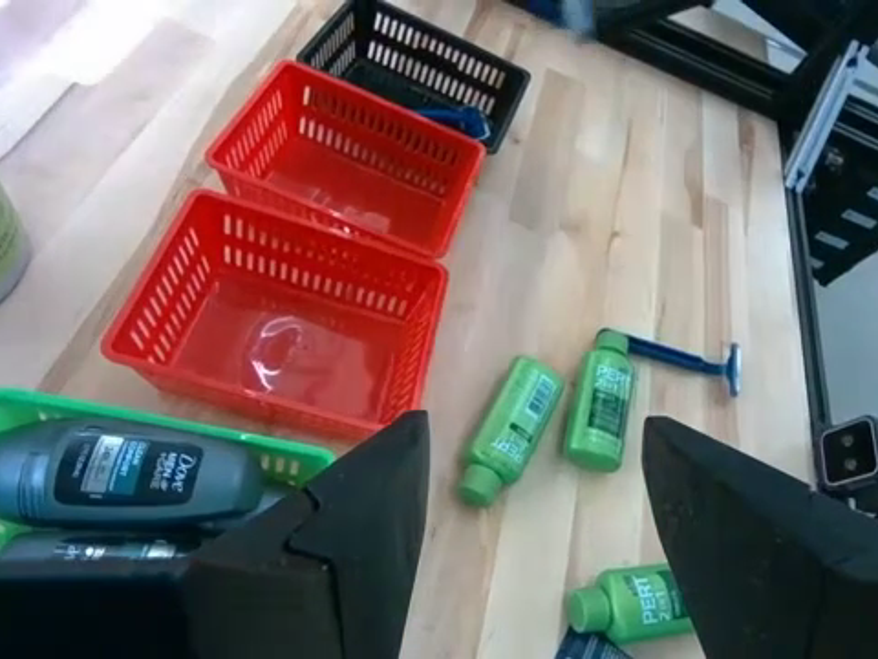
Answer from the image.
Input: How far do I need to slide sideways to line up with the dark grey tube at (97, 469)? Give it in cm.
Output: It comes to 16.5 cm to the left.
Input: Vertically, in the tool's frame, how far is it from the tool tip's line to the dark grey tube at (97, 469)? Give it in cm.
Output: A correction of 7.6 cm down.
Input: With 21 cm more along my pointing direction, would I still be short of the dark grey tube at (97, 469)? True or false?
Output: False.
